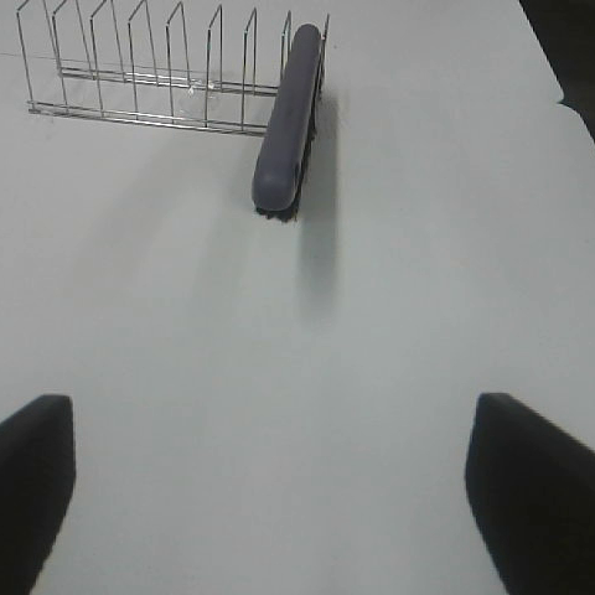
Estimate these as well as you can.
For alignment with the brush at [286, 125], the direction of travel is right.
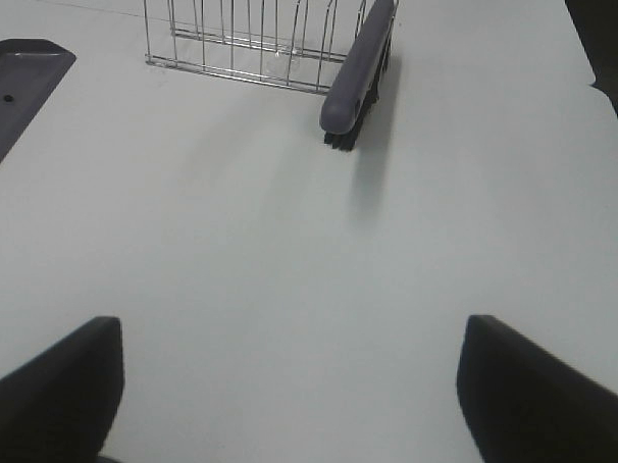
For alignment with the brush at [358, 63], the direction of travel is right.
